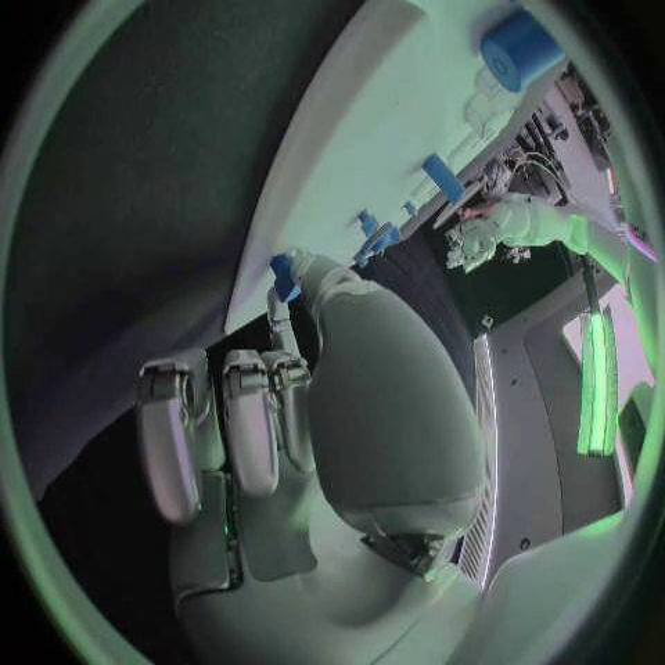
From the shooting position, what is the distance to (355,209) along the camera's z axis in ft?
0.401

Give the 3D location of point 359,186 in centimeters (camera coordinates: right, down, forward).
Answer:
(1.9, -6.9, 9.6)

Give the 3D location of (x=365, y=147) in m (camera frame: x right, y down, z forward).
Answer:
(0.017, -0.066, 0.067)

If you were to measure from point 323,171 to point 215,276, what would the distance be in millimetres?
82

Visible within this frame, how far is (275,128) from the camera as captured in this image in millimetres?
54

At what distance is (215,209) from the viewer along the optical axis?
0.221 feet

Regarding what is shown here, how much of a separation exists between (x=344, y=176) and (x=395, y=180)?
0.238 ft

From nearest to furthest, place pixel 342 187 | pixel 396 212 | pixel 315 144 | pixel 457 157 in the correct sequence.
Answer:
pixel 315 144
pixel 342 187
pixel 457 157
pixel 396 212

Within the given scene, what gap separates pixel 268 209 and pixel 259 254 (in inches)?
1.27

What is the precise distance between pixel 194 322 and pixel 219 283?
1.43 inches

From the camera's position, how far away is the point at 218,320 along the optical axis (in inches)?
5.87

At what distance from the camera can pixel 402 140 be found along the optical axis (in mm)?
77

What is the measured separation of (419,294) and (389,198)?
4.918 feet

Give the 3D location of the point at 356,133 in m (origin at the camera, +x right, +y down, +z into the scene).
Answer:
(0.011, -0.062, 0.057)

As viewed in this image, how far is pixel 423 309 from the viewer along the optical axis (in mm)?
1403

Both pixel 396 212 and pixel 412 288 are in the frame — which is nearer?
pixel 396 212

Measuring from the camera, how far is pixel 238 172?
6.1cm

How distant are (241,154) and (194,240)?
39mm

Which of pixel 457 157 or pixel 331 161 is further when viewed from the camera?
pixel 457 157

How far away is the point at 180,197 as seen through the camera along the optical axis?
0.163 ft

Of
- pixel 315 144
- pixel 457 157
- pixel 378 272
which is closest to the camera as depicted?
pixel 315 144

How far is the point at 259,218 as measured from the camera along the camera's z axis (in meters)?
0.086

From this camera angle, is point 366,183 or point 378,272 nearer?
point 366,183
